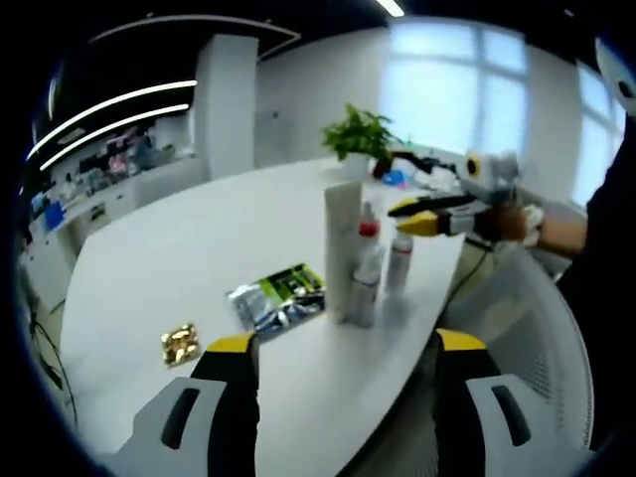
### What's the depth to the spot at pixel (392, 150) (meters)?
1.003 m

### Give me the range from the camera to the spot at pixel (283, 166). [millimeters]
1229 mm

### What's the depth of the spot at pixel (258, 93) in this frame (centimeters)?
264.6 cm

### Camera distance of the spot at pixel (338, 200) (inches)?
7.5 in

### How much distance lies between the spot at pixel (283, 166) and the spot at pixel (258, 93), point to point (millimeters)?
2648 mm

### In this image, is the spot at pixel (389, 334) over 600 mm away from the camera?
no

